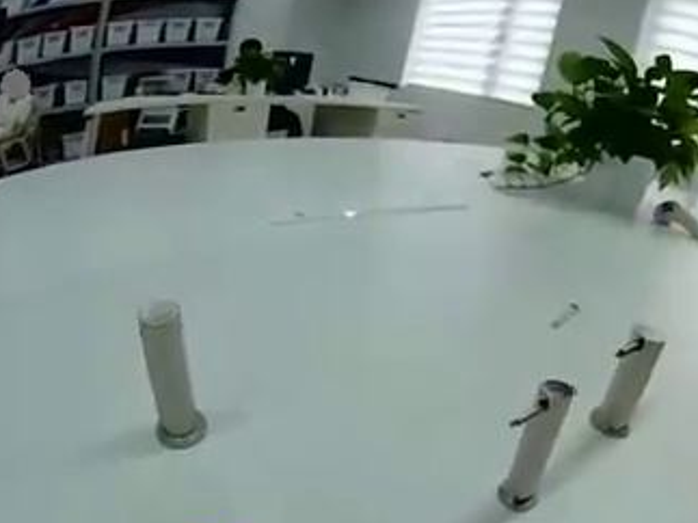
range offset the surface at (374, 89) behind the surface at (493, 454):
353.6 centimeters
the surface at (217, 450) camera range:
19.7 centimeters
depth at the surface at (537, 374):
26.6 centimeters
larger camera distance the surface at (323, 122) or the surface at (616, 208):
The surface at (323, 122)
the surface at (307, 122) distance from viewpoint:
425.7 centimeters
